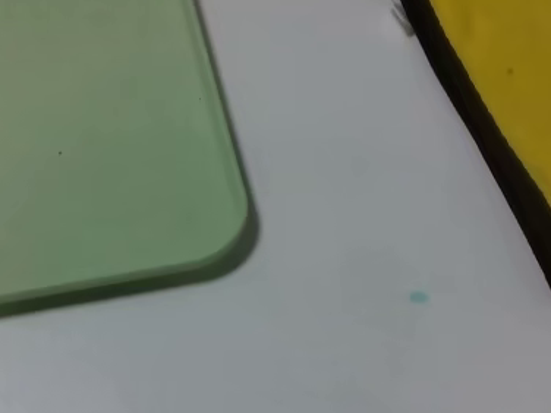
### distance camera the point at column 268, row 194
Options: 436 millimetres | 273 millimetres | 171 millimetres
436 millimetres

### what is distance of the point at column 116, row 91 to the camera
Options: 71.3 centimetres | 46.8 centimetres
46.8 centimetres

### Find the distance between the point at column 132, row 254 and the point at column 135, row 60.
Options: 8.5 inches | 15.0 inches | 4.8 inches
4.8 inches

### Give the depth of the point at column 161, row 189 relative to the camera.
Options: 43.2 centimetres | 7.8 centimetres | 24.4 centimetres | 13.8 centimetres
43.2 centimetres

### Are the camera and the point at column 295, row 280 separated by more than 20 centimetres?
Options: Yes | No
Yes

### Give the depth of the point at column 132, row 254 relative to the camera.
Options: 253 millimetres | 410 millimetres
410 millimetres

